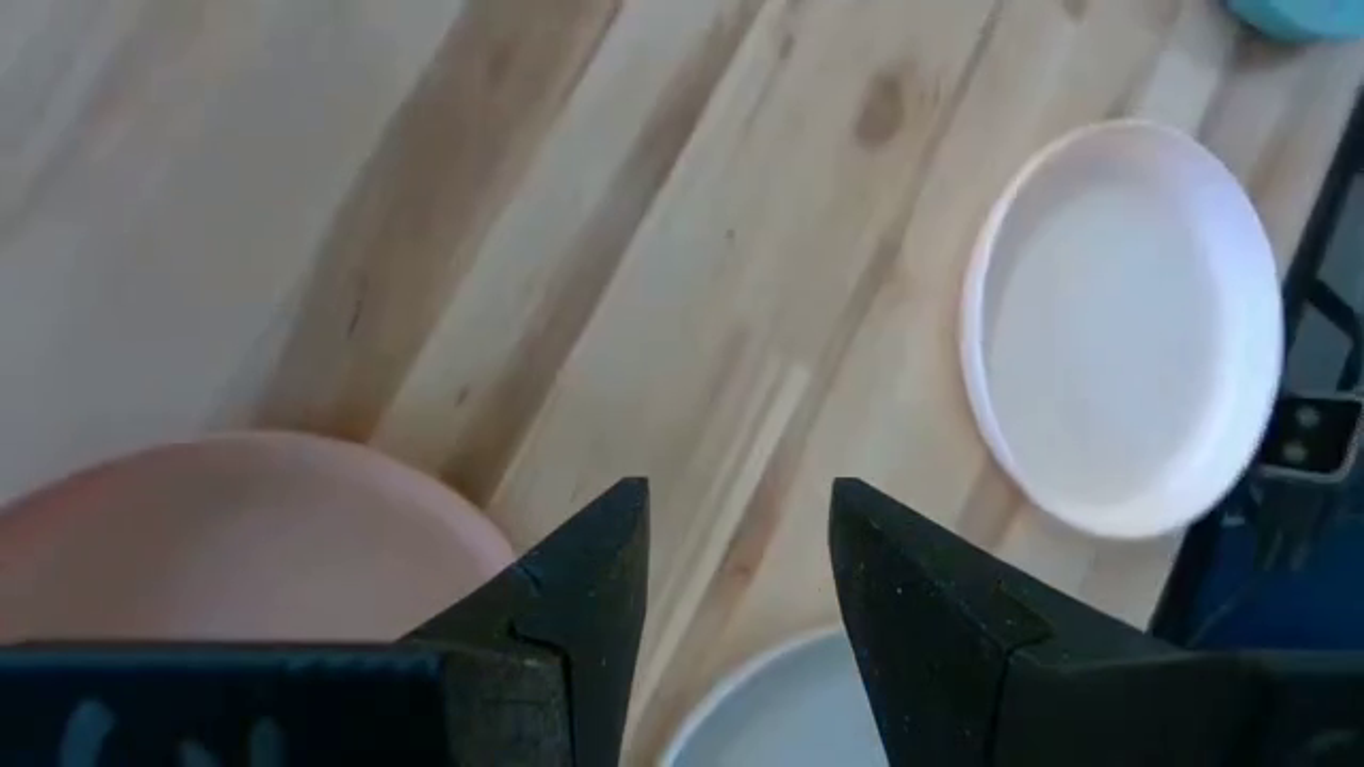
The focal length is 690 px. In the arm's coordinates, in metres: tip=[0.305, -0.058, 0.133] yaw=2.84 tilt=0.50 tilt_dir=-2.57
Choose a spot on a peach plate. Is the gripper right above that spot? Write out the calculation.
Peach plate: pixel (235, 533)
Where the gripper would land: (581, 454)
Offset right in the image ~ -0.108 m
Offset up in the image ~ -0.022 m
Image right, in the arm's axes = (cos(yaw), sin(yaw)) = (cos(2.84), sin(2.84)) = (-0.955, 0.297)
Image up, in the arm's axes = (-sin(yaw), cos(yaw)) = (-0.297, -0.955)
Move = offset right * image right + offset up * image up = -0.108 * (-0.955, 0.297) + (-0.022) * (-0.297, -0.955) = (0.110, -0.011) m
Target = tip + move = (0.305, -0.058) + (0.110, -0.011) = (0.415, -0.069) m
Distance to move = sqrt(0.110**2 + (-0.011)**2) = 0.111 m
Lined up (within 0.02 m)? 0.111 >= 0.02, so no
